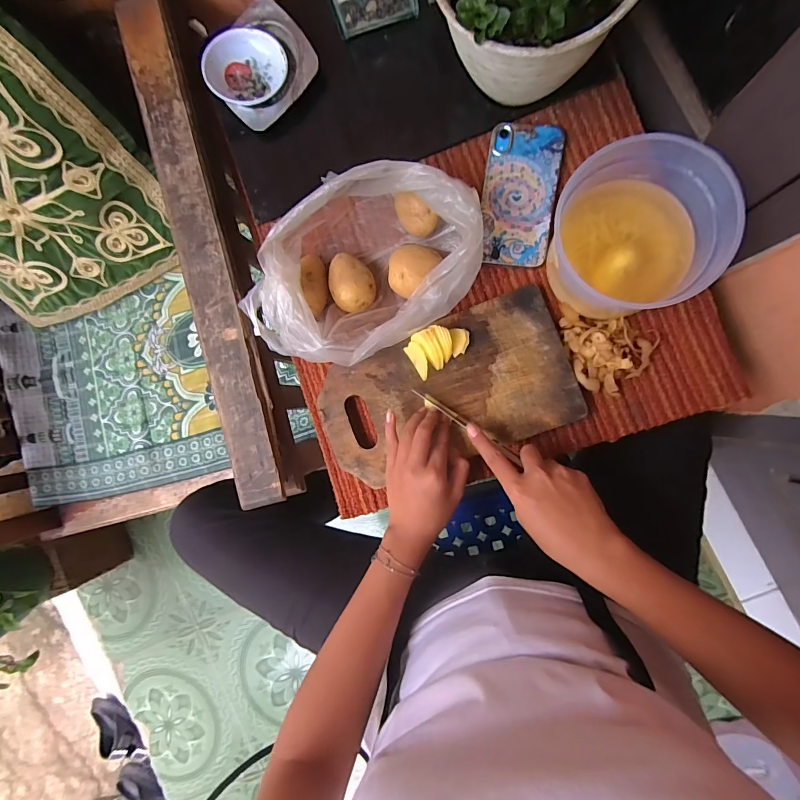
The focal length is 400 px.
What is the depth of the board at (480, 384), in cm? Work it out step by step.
Edge pixels: (329, 445), (566, 350)
True size across the line of sight: about 27.9 cm
Size in pixels = sqrt((566 - 329)^2 + (445 - 350)^2) = 255 px
Depth = focal length * true size / size in pixels = 400 * 27.9 / 255 = 43.8 cm
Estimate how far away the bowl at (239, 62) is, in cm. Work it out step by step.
Edge pixels: (200, 66), (289, 66)
True size across the line of sight: about 10.4 cm
Size in pixels = 289 - 200 = 89 px
Depth = focal length * true size / size in pixels = 400 * 10.4 / 89 = 46.7 cm
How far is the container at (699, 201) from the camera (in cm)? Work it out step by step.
Edge pixels: (553, 226), (745, 225)
True size across the line of sight: about 18.2 cm
Size in pixels = sqrt((745 - 553)^2 + (226 - 225)^2) = 192 px
Depth = focal length * true size / size in pixels = 400 * 18.2 / 192 = 37.9 cm
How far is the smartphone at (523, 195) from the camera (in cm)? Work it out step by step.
Edge pixels: (530, 125), (507, 265)
True size across the line of sight: about 15.7 cm
Size in pixels = sqrt((530 - 507)^2 + (265 - 125)^2) = 142 px
Depth = focal length * true size / size in pixels = 400 * 15.7 / 142 = 44.2 cm
